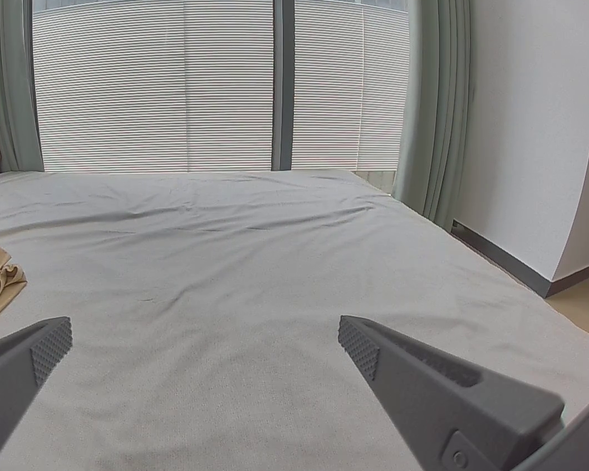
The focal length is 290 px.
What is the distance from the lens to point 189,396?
36.7 cm

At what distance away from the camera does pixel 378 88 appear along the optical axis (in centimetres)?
150.8

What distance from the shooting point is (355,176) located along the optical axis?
58.69 inches

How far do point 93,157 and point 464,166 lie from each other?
216.4 cm

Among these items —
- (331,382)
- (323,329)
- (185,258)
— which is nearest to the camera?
(331,382)

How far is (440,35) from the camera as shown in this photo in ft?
4.406

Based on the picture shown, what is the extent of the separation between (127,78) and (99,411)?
147.8cm

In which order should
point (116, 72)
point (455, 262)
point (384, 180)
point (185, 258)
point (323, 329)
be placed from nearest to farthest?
point (323, 329) → point (185, 258) → point (455, 262) → point (116, 72) → point (384, 180)

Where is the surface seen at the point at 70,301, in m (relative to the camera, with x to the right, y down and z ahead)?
(-0.425, 0.153, 0.459)

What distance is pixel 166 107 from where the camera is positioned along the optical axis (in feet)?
4.247

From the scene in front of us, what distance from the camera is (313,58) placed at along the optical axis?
1.341m

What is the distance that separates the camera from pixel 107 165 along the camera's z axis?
4.303ft

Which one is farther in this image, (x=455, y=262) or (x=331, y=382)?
(x=455, y=262)

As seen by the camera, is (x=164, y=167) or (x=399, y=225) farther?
(x=164, y=167)

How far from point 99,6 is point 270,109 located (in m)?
1.106

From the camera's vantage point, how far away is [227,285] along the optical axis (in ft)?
1.976

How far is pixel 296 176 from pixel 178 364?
1.123 m

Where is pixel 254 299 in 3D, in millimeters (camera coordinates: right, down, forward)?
(-75, 127, 574)

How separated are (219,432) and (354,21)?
5.688ft

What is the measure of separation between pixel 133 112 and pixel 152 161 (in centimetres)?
29.0

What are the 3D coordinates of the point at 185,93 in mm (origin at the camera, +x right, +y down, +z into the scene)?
(-542, -733, 1297)

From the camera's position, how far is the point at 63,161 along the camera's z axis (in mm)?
1214

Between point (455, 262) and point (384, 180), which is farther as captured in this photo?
point (384, 180)
